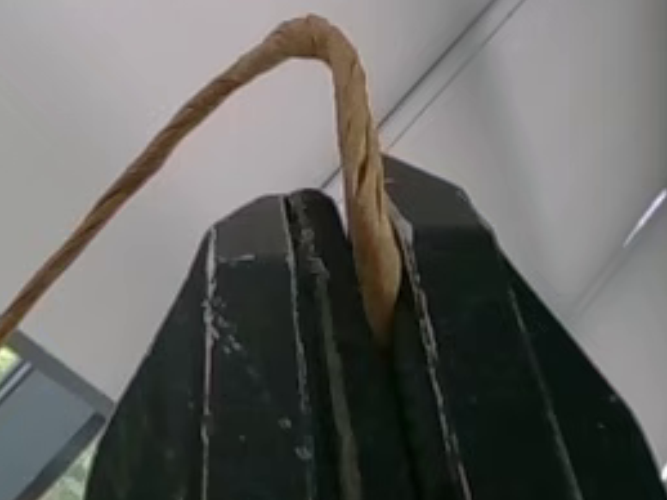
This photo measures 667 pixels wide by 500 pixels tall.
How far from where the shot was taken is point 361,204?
0.258ft

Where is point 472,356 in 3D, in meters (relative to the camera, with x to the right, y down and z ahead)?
(0.009, 0.007, 0.067)

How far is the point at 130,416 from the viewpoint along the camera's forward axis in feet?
0.215

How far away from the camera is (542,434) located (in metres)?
0.064

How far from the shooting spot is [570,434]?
0.065m

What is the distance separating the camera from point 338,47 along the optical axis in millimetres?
96

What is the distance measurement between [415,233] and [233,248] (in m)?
0.014

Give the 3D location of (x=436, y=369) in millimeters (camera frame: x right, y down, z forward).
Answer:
(6, 7, 66)

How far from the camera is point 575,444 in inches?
2.54

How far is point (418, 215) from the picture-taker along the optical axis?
7.8cm

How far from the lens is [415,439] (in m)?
0.064

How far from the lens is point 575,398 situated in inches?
2.63

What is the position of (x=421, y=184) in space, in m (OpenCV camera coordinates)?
(0.007, -0.005, 0.083)
